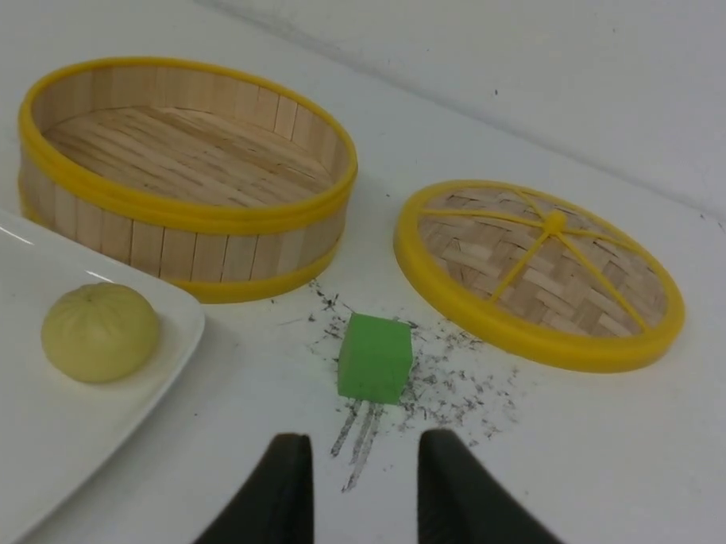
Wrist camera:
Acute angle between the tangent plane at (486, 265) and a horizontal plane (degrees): 14°
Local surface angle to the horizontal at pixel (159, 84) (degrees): 82°
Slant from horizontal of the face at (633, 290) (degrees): 14°
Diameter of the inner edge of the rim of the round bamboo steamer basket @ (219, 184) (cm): 21.3 cm
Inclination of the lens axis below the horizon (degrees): 34°
